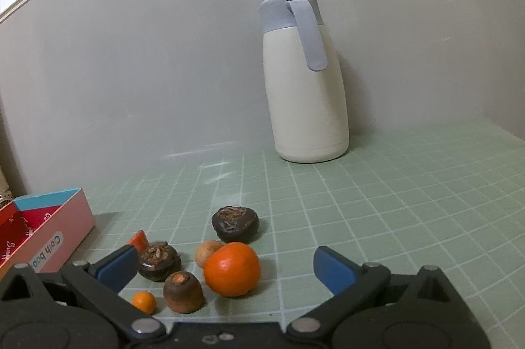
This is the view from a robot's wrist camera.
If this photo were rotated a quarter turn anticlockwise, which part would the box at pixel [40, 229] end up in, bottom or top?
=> Bottom
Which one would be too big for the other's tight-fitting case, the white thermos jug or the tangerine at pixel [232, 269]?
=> The white thermos jug
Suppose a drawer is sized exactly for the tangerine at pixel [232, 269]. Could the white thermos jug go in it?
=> No
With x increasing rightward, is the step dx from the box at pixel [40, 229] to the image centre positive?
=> Yes
